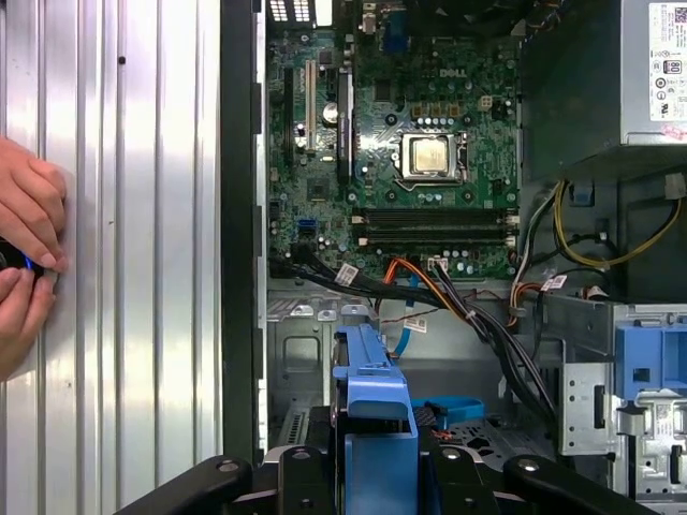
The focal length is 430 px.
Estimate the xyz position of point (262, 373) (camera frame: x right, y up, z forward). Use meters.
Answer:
(-0.050, -0.070, 0.269)

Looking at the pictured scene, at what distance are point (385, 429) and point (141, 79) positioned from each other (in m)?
0.450

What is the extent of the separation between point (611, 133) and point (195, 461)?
46.8cm

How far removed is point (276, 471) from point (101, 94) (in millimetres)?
461

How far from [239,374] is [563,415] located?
212mm

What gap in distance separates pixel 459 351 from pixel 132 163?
39.2 centimetres

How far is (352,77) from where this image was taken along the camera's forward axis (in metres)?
0.418

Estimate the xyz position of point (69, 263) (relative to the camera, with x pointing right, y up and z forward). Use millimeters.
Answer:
(-280, 0, 433)

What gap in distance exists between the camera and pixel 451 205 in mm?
422

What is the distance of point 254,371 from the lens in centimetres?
26.6

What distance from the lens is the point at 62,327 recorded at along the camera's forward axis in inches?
17.02

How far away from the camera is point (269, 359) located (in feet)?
1.429

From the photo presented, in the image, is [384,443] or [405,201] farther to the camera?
[405,201]

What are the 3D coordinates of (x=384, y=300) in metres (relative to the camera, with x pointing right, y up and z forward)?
(0.039, -0.033, 0.380)

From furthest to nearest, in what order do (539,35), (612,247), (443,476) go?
(612,247)
(539,35)
(443,476)

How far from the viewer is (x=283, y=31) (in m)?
0.420

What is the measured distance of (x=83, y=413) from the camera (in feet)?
1.418

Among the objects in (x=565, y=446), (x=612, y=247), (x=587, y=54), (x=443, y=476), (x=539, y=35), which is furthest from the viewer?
(x=612, y=247)

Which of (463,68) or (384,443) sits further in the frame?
(463,68)

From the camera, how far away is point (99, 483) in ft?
1.417

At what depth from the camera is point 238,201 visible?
26.0 cm

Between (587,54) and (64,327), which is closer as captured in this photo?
(587,54)
